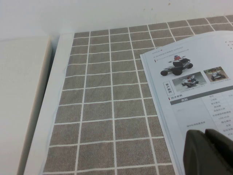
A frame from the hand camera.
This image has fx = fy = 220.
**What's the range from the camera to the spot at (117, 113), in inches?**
13.8

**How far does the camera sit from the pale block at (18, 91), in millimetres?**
428

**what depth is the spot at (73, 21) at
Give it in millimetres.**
575

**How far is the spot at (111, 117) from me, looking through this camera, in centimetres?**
34.5

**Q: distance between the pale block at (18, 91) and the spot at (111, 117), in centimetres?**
20.4

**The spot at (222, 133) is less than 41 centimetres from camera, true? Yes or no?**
Yes

